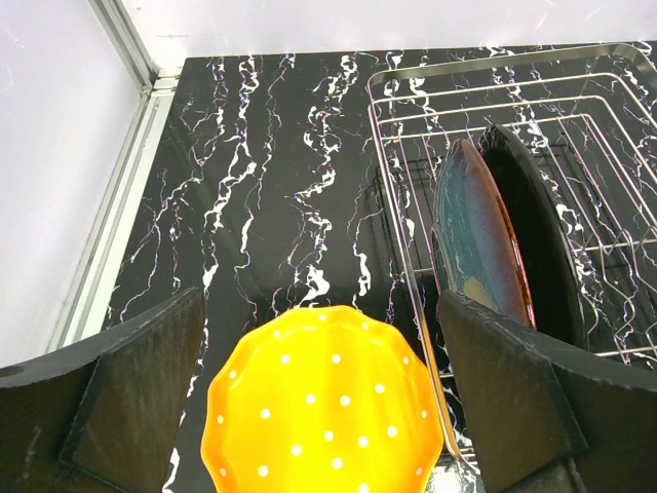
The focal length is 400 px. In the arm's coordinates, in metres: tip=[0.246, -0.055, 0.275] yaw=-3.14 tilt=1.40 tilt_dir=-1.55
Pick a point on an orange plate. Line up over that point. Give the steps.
Orange plate: at (322, 405)
Spot straight below the gripper: (342, 405)
Offset right in the picture ≈ -0.017 m
Offset up in the picture ≈ 0.000 m
Picture right, in the arm's axes = (cos(yaw), sin(yaw)) = (cos(-3.14), sin(-3.14)) = (-1.000, -0.002)
Picture up, in the arm's axes = (-sin(yaw), cos(yaw)) = (0.002, -1.000)
Move = offset right × picture right + offset up × picture up = -0.017 × (-1.000, -0.002) + 0.000 × (0.002, -1.000) = (0.017, 0.000) m
Goal = tip + move = (0.246, -0.055) + (0.017, 0.000) = (0.263, -0.055) m
Length of the move = √(0.017² + 0.000²) = 0.017 m
Already lined up (within 0.02 m)? 0.017 < 0.02, so yes
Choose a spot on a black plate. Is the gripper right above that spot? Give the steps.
Black plate: at (514, 169)
Spot straight below the gripper: (342, 405)
Offset right in the picture ≈ 0.104 m
Offset up in the picture ≈ 0.096 m
Picture right, in the arm's axes = (cos(yaw), sin(yaw)) = (cos(-3.14), sin(-3.14)) = (-1.000, -0.002)
Picture up, in the arm's axes = (-sin(yaw), cos(yaw)) = (0.002, -1.000)
Move = offset right × picture right + offset up × picture up = 0.104 × (-1.000, -0.002) + 0.096 × (0.002, -1.000) = (-0.104, -0.096) m
Goal = tip + move = (0.246, -0.055) + (-0.104, -0.096) = (0.142, -0.151) m
Length of the move = √((-0.104)² + (-0.096)²) = 0.142 m
Lined up (within 0.02 m)? 0.142 ≥ 0.02, so no
